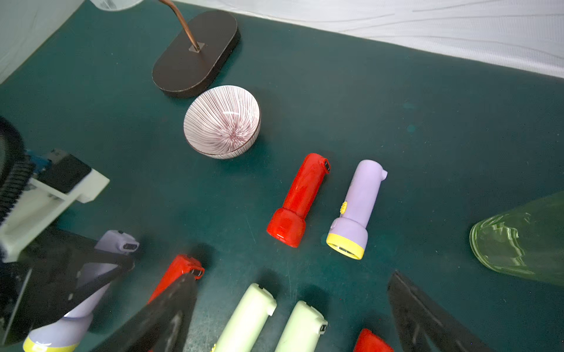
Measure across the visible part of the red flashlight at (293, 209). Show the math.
Real span: about 12.2 cm
Opposite edges: (280, 241), (318, 154)
Apparent span = sqrt((318 - 280)^2 + (241 - 154)^2) = 95 px
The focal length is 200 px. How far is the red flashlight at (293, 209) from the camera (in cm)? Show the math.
Distance from the camera = focal length * real span / apparent span = 200 * 12.2 / 95 = 25.7 cm
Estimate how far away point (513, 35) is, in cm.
33.2
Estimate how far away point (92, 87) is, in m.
0.408
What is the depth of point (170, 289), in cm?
7.6
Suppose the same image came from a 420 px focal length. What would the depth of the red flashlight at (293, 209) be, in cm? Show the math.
Distance from the camera = focal length * real span / apparent span = 420 * 12.2 / 95 = 53.9 cm
